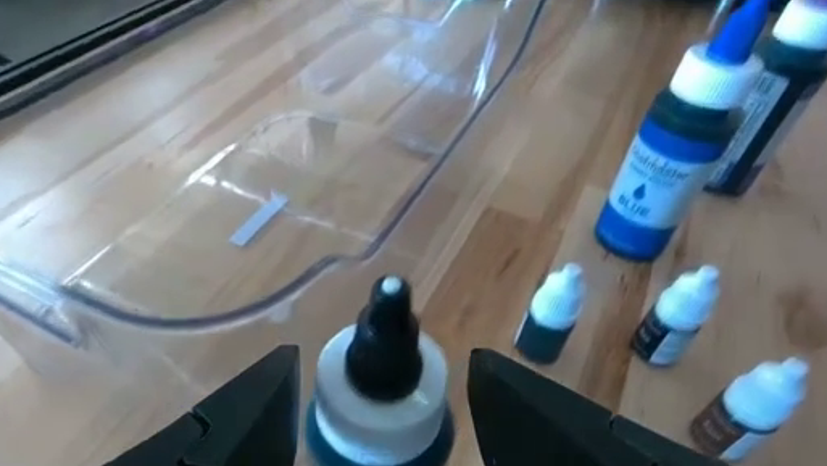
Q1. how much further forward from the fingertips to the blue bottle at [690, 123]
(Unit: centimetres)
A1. Around 12.8 cm

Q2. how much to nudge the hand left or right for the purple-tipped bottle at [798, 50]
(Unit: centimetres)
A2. Right: 20.3 cm

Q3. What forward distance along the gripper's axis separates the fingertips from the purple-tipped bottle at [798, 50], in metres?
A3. Around 0.171 m

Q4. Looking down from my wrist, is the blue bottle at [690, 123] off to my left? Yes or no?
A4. No

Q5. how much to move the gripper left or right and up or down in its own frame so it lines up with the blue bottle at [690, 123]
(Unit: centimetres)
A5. Right: 13.2 cm, then up: 4.5 cm

